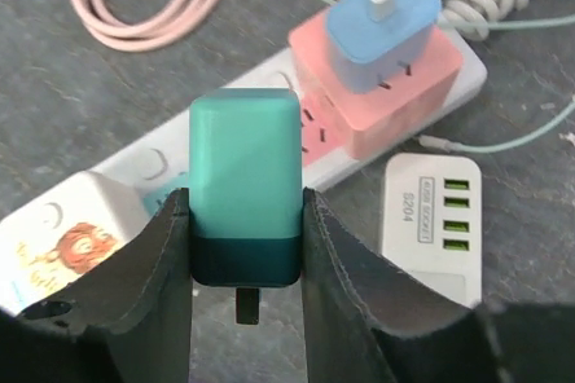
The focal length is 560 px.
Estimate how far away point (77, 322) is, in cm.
6.7
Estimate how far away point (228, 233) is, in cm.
12.8
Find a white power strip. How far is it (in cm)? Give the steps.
Position in the image: (430, 240)
Edges: (382, 228), (481, 230)
Span in pixels = √((481 − 382)² + (230 − 228)²) = 99 px
True span ≈ 4.9 cm
Distance from the camera = focal length × true span ÷ span in pixels = 560 × 4.9 ÷ 99 = 27.7 cm
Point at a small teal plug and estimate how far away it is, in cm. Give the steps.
Position in the image: (244, 119)
Edges: (246, 89), (246, 287)
Span in pixels = 287 − 89 = 198 px
True span ≈ 4.6 cm
Distance from the camera = focal length × true span ÷ span in pixels = 560 × 4.6 ÷ 198 = 13.0 cm
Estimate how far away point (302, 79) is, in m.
0.296
